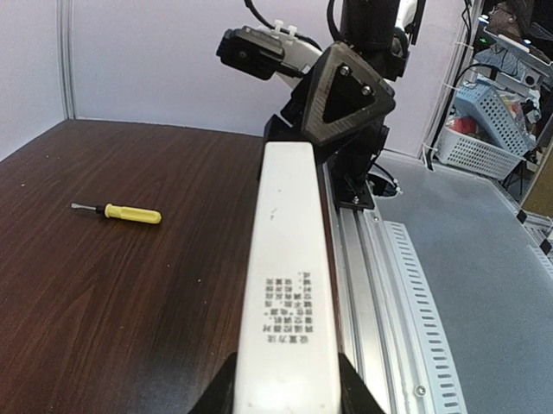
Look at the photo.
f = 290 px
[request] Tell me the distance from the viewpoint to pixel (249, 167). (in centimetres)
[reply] 52.2 cm
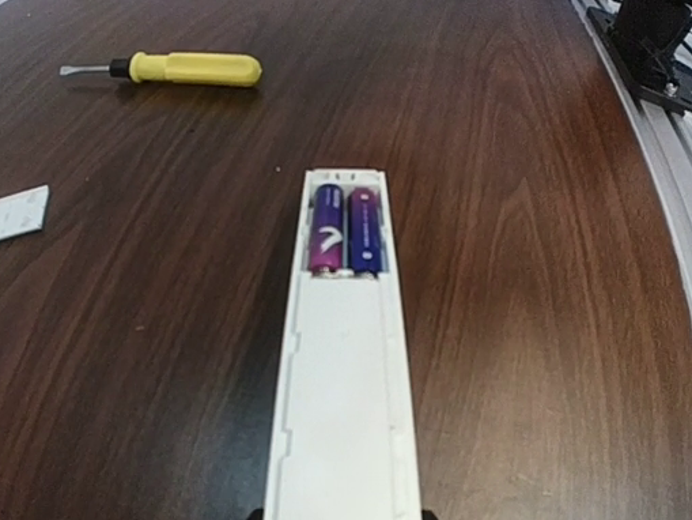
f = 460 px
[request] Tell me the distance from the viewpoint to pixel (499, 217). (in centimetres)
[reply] 18.9 cm
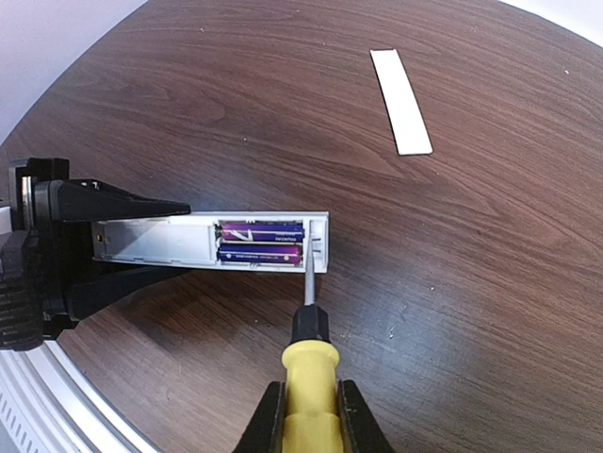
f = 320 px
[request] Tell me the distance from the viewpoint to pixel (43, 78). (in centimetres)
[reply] 40.8 cm
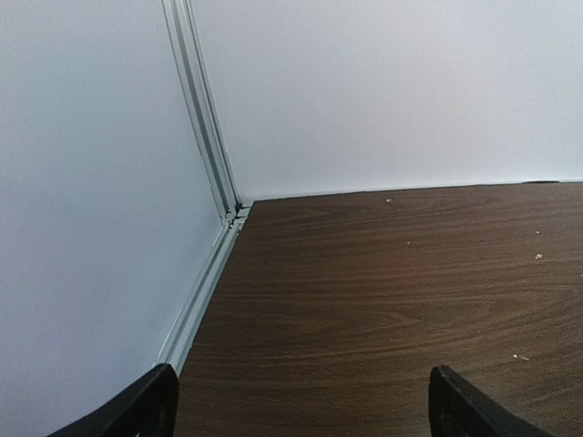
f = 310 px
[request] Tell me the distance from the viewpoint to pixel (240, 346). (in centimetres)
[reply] 24.9 cm
